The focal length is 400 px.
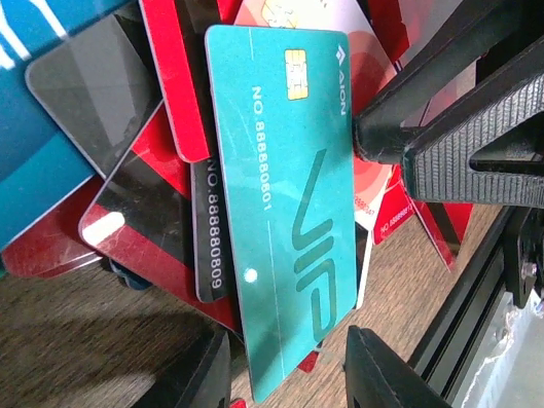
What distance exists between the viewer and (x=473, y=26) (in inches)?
4.55

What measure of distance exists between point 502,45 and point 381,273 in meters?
0.089

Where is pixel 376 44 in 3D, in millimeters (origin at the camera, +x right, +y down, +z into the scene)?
(33, -50, 126)

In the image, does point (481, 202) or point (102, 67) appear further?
point (481, 202)

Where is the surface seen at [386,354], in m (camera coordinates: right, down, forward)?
(0.022, 0.029, 0.077)

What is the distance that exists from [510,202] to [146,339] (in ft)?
0.315

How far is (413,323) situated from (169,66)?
0.158 m

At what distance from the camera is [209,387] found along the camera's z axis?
7.8 cm

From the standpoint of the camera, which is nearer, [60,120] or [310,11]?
[60,120]

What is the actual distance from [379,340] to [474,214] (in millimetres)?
175

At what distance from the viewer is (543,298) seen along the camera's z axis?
1.140 ft

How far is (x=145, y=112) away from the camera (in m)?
0.072

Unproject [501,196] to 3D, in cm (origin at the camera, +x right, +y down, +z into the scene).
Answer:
(6.0, -0.2, 10.3)

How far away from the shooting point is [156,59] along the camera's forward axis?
0.225ft

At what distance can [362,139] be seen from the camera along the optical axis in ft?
0.392

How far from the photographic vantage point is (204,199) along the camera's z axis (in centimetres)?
8.1

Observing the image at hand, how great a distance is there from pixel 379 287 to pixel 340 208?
0.053 metres

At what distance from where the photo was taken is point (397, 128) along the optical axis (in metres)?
0.122

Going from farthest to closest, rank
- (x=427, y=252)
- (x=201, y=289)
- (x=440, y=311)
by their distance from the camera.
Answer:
1. (x=440, y=311)
2. (x=427, y=252)
3. (x=201, y=289)

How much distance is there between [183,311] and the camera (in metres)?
0.090

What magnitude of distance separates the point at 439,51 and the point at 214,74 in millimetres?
75

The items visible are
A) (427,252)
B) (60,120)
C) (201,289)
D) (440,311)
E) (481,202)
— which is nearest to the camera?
(60,120)

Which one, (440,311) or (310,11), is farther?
(440,311)
